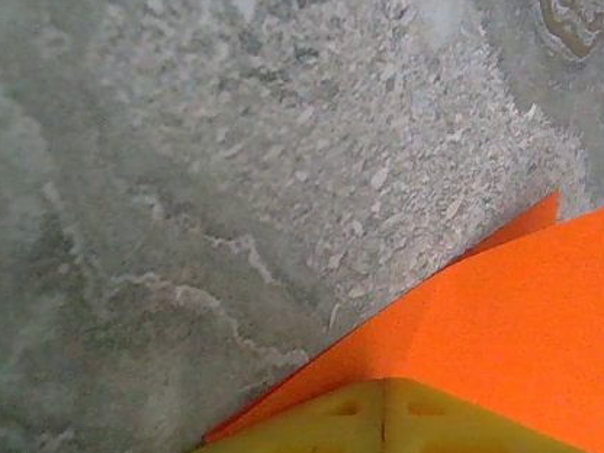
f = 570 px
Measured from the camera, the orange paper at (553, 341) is 4.3 in away.
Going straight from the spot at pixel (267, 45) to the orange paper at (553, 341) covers 3.2 in.
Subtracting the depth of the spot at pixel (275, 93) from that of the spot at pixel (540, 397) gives 1.7 in.
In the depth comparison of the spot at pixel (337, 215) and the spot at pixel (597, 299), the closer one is the spot at pixel (337, 215).
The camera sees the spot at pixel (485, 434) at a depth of 2.8 in.
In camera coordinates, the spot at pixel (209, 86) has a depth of 2.4 in.
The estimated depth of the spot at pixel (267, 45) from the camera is 2.5 in.
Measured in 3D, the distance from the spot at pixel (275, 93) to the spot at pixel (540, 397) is 3.2 in.
